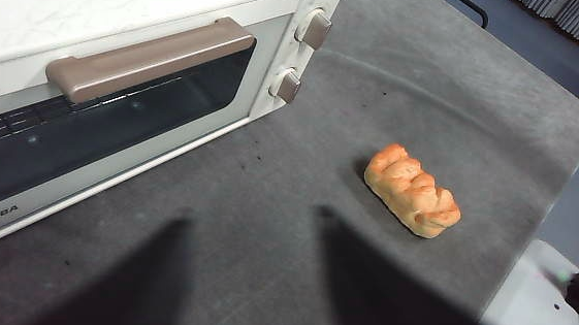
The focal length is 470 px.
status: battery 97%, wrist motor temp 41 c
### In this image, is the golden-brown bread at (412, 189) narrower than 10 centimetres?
Yes

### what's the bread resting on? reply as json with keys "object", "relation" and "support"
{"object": "bread", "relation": "on", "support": "table"}

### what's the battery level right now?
the battery is at 97%.

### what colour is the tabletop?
dark grey

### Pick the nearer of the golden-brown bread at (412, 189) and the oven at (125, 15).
oven

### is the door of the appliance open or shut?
shut

